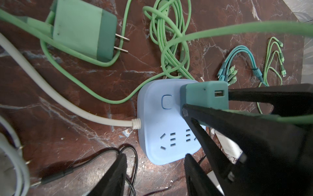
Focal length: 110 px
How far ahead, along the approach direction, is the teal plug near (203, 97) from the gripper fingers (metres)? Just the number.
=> 0.032
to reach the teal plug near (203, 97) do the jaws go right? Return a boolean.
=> True
